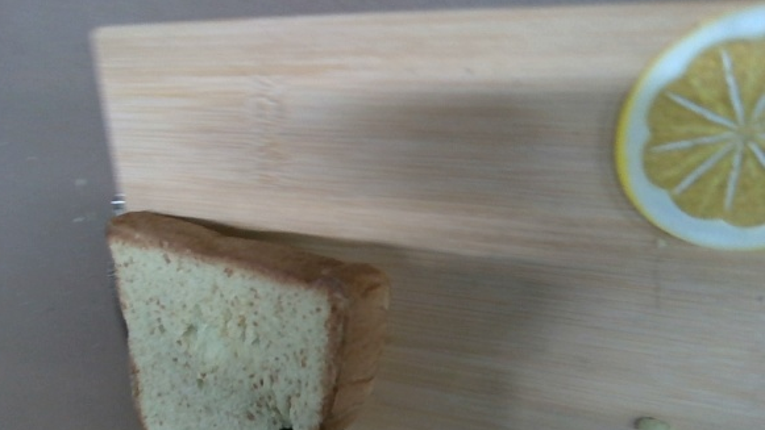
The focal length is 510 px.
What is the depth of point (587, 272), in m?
0.15
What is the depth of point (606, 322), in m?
0.15
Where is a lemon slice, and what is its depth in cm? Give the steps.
Position in the image: (690, 137)
Edge pixels: (690, 34), (690, 241)
Size in pixels = 241 - 34 = 207 px
Actual size: about 5.2 cm
Depth = focal length * actual size / size in pixels = 510 * 5.2 / 207 = 12.8 cm
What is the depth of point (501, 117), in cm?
14.3
